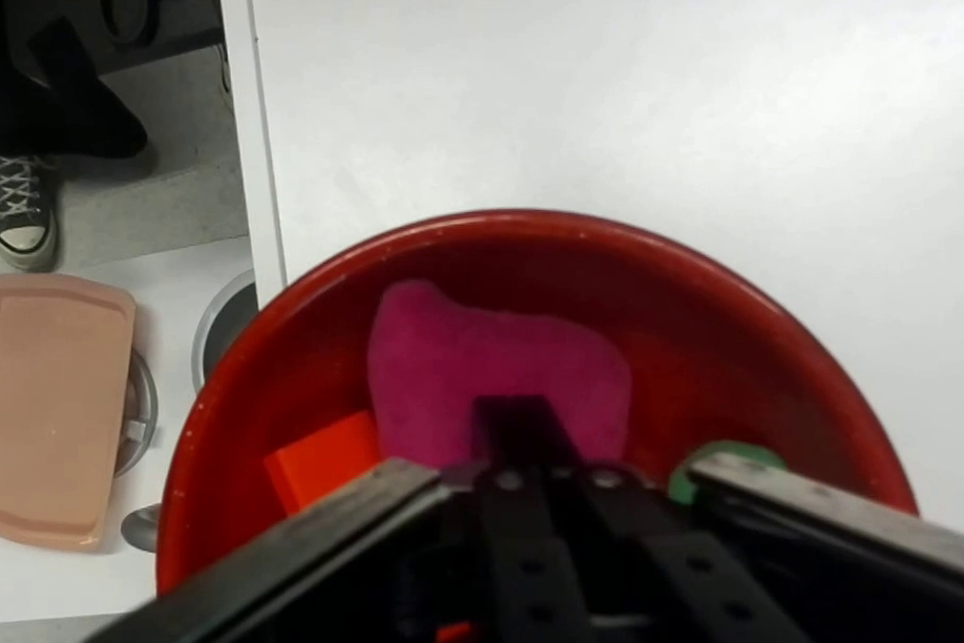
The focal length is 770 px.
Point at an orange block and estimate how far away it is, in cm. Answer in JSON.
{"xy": [334, 455], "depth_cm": 19.7}
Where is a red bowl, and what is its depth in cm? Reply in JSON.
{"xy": [740, 381], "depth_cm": 17.9}
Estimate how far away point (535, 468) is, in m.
0.136
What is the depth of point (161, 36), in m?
0.393
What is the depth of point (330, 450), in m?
0.197
